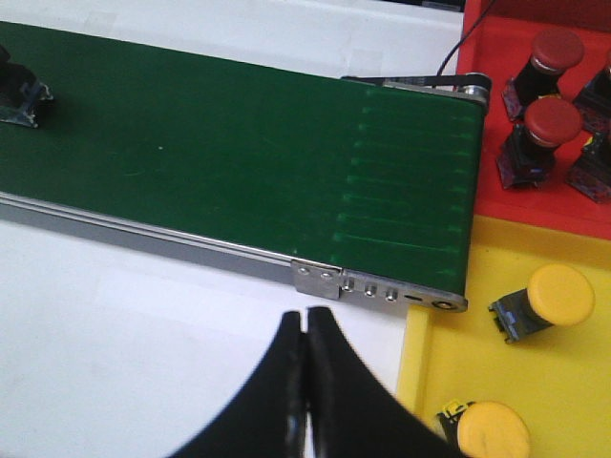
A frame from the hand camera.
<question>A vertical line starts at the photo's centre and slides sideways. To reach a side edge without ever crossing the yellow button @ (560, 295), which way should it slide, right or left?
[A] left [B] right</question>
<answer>A</answer>
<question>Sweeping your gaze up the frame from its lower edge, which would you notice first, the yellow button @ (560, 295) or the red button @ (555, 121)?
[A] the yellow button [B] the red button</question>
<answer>A</answer>
